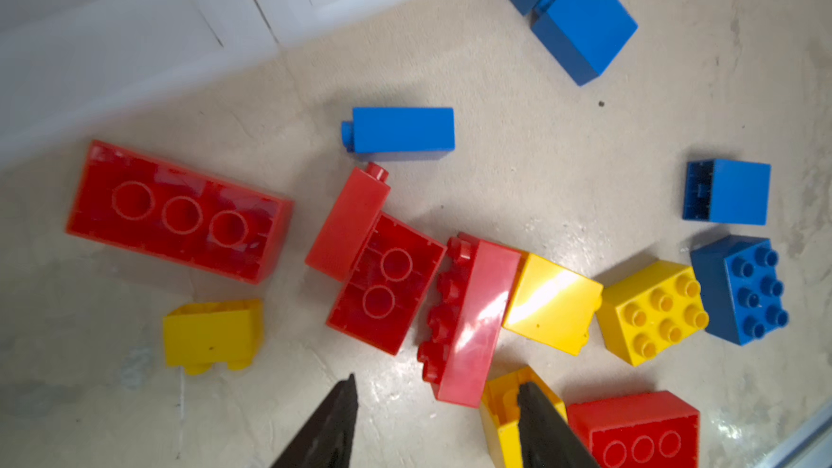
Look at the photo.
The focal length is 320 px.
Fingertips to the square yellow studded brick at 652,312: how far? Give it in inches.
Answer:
5 in.
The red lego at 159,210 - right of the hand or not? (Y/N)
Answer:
N.
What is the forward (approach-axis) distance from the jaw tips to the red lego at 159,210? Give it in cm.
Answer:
5 cm.
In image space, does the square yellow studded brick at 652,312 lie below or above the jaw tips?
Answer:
Above.
